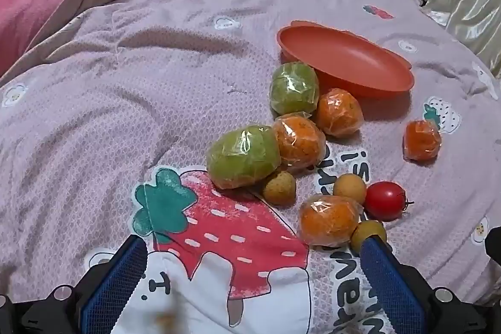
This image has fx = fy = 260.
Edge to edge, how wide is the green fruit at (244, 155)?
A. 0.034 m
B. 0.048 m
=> B
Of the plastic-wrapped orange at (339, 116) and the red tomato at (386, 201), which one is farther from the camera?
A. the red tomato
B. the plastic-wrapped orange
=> B
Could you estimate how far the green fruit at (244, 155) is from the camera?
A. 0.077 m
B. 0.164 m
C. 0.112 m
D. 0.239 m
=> B
